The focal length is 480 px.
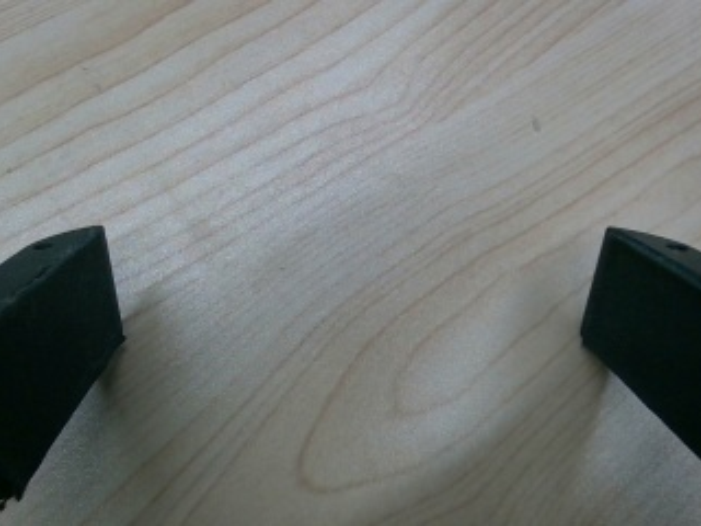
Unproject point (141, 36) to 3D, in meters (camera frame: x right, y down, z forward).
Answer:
(-0.055, -0.060, 0.121)

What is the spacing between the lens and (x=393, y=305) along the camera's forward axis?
10.0cm

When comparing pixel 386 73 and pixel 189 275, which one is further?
pixel 386 73

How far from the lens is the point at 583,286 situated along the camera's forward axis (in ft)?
0.344

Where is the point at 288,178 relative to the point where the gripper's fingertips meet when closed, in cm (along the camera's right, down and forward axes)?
(-1.3, -1.5, 0.1)

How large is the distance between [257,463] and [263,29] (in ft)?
0.348

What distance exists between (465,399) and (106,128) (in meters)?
0.101

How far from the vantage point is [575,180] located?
114 millimetres

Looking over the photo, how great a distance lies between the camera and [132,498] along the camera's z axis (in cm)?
8.3

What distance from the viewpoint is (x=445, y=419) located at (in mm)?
92

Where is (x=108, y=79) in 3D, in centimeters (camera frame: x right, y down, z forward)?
(-6.1, -4.6, 11.5)

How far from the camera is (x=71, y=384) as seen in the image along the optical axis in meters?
0.069

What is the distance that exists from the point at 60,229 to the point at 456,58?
10.5cm

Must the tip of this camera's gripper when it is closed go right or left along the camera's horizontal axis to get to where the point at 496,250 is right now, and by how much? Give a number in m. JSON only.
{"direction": "right", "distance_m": 0.034}

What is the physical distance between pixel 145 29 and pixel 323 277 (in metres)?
0.084

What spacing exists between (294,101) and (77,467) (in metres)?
0.092

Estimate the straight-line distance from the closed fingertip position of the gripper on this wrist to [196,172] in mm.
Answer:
38

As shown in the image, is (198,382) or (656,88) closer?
(198,382)

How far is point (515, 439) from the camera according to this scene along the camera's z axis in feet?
0.301

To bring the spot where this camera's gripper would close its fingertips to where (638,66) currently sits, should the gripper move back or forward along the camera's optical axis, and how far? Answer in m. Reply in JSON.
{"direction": "forward", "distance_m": 0.021}

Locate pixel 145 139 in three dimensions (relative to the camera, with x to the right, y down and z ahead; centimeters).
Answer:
(-4.9, -2.9, 11.0)

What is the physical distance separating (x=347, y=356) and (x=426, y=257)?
28 millimetres

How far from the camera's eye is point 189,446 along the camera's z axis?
87 mm

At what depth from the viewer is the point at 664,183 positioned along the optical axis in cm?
11.6

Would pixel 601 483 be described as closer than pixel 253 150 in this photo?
Yes
